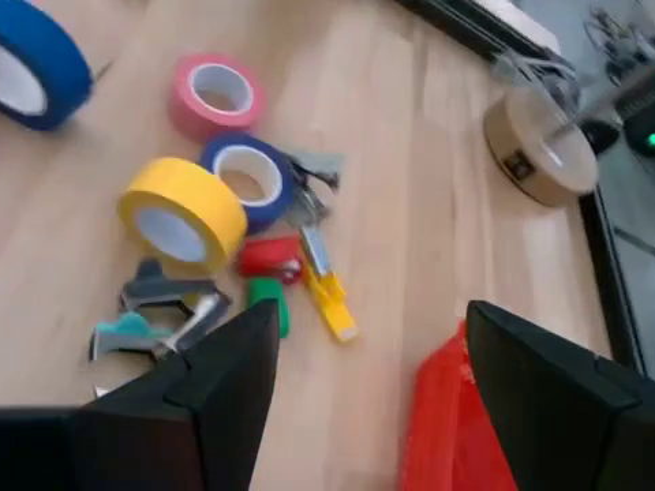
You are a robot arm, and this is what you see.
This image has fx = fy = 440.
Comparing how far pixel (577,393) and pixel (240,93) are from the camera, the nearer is pixel (577,393).
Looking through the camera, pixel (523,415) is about 80 mm away.
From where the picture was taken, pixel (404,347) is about 302 mm away.
